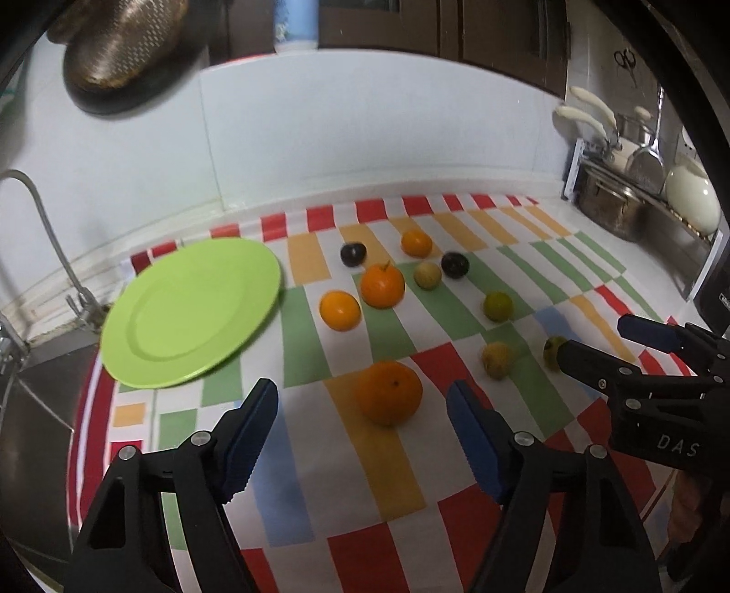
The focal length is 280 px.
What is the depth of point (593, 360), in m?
0.10
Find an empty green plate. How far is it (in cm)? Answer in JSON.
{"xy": [191, 314], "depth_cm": 24.5}
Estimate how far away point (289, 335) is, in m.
0.23
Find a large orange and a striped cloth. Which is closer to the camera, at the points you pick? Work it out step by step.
Large orange: at (388, 392), depth ≈ 15.8 cm
Striped cloth: at (402, 538), depth ≈ 11.9 cm
Depths: 11.9 < 15.8
Answer: striped cloth
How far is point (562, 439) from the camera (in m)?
0.15
